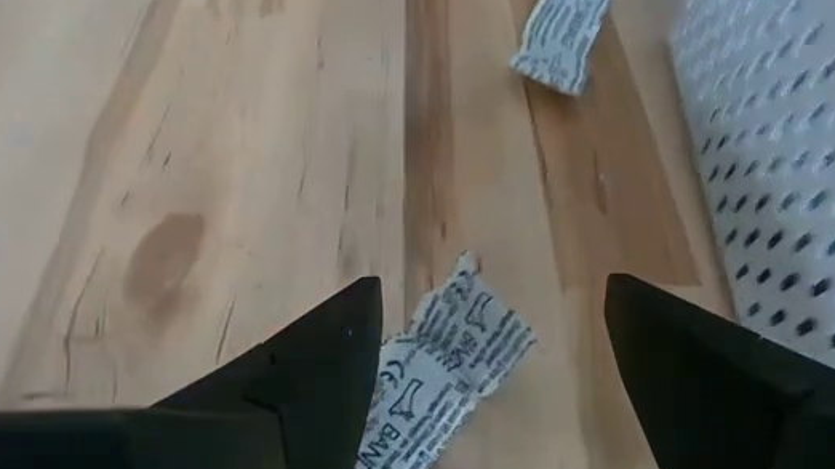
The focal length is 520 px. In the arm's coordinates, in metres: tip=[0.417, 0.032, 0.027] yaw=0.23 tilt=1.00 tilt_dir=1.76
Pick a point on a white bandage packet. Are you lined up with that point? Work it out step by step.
White bandage packet: at (565, 20)
Where the gripper would land if lowered straight down: (496, 313)
Offset right in the image ≈ 0.037 m
Offset up in the image ≈ 0.134 m
Image right, in the arm's axes = (cos(yaw), sin(yaw)) = (cos(0.23), sin(0.23)) = (0.974, 0.228)
Image up, in the arm's axes = (-sin(yaw), cos(yaw)) = (-0.228, 0.974)
Move = offset right · image right + offset up · image up = 0.037 · (0.974, 0.228) + 0.134 · (-0.228, 0.974) = (0.005, 0.139) m
Goal = tip + move = (0.417, 0.032) + (0.005, 0.139) = (0.422, 0.171) m
Distance to move = √(0.005² + 0.139²) = 0.139 m
Lined up (within 0.02 m)? 0.139 ≥ 0.02, so no
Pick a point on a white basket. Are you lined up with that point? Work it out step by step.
White basket: at (811, 42)
Where the gripper would land if lowered straight down: (496, 313)
Offset right in the image ≈ 0.068 m
Offset up in the image ≈ 0.047 m
Image right, in the arm's axes = (cos(yaw), sin(yaw)) = (cos(0.23), sin(0.23)) = (0.974, 0.228)
Image up, in the arm's axes = (-sin(yaw), cos(yaw)) = (-0.228, 0.974)
Move = offset right · image right + offset up · image up = 0.068 · (0.974, 0.228) + 0.047 · (-0.228, 0.974) = (0.056, 0.061) m
Goal = tip + move = (0.417, 0.032) + (0.056, 0.061) = (0.473, 0.093) m
Distance to move = √(0.056² + 0.061²) = 0.083 m
Lined up (within 0.02 m)? 0.083 ≥ 0.02, so no
